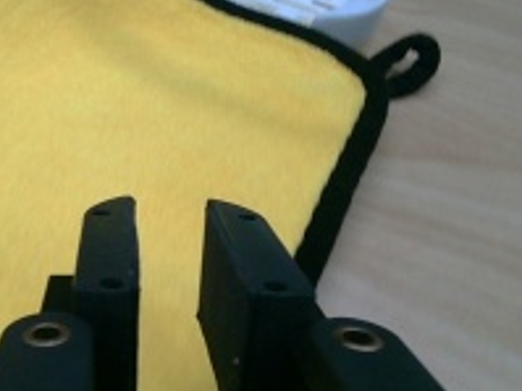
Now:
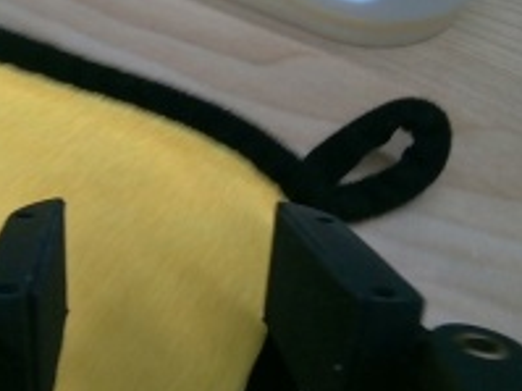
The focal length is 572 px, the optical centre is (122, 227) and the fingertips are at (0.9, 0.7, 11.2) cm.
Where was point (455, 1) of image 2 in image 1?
[360, 38]
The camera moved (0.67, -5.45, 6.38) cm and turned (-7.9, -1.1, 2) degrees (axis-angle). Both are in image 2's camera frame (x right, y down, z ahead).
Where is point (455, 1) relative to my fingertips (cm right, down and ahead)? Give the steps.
Same point in image 1: (360, 38)
Lens distortion: small
Corrected for the turn = (360, 38) rotated by (7.9, 1.1, -2) degrees = (379, -66)
Parallax in x = 379 − 455 = -76 px
Pixels from centre = 379 − 122 = 257 px
Depth = (focal length × move right − pixels from centre × move ahead) / parallax = (572 × 0.67 − 257 × 6.38) / (-76) = (383.24 − 1639.66) / (-76) = -1256.42 / (-76) = 16.5 cm
Right of the camera = (x − centre x) × depth / focal length = (455 − 122) × 16.5 / 572 = 9.6 cm
Down from the camera = (y − centre y) × depth / focal length = (1 − 227) × 16.5 / 572 = -6.5 cm
From the fingertips = (right, down, depth) − fingertips = (9.6, -6.5, 16.5) − (0.9, 0.7, 11.2) = (8.7, -7.2, 5.3) cm
Would closing now pinch that exact spot? no
